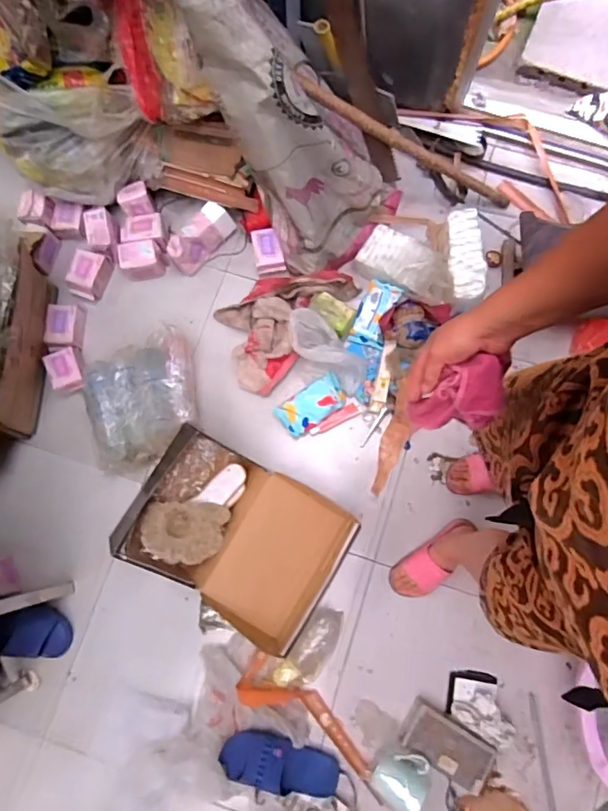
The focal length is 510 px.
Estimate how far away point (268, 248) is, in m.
1.291
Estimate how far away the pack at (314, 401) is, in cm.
128.8
